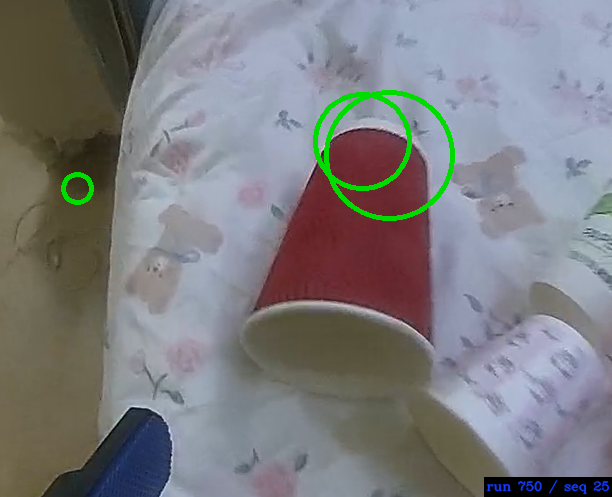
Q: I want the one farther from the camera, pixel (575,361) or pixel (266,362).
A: pixel (266,362)
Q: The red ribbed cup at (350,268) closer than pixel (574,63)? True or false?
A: True
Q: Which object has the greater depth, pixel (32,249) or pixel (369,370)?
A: pixel (32,249)
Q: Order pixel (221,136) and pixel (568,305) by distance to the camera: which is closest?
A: pixel (568,305)
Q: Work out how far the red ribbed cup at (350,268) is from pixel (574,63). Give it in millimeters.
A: 289
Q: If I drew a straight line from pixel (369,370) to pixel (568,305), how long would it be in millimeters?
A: 99
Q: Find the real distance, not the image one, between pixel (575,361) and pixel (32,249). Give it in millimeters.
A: 940
